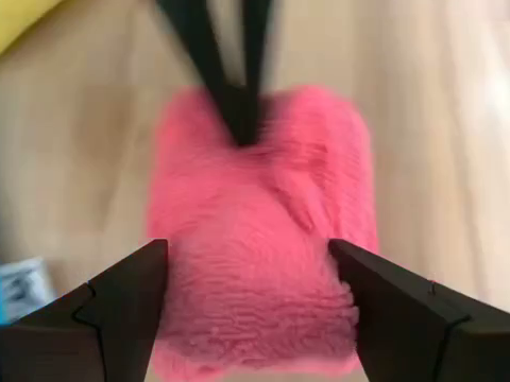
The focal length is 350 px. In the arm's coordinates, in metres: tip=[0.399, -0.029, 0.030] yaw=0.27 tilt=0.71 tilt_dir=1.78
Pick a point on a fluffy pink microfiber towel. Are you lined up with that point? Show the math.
Fluffy pink microfiber towel: at (252, 203)
Going straight down, the gripper lands at: (256, 251)
Gap right in the image ~ -0.002 m
Gap up in the image ~ 0.013 m
Image right, in the arm's axes = (cos(yaw), sin(yaw)) = (cos(0.27), sin(0.27)) = (0.964, 0.267)
Image up, in the arm's axes = (-sin(yaw), cos(yaw)) = (-0.267, 0.964)
Move = gap right * image right + gap up * image up = -0.002 * (0.964, 0.267) + 0.013 * (-0.267, 0.964) = (-0.005, 0.012) m
Goal = tip + move = (0.399, -0.029) + (-0.005, 0.012) = (0.394, -0.017) m
Distance to move = sqrt((-0.005)**2 + 0.012**2) = 0.013 m
Lined up (within 0.02 m)? 0.013 < 0.02, so yes
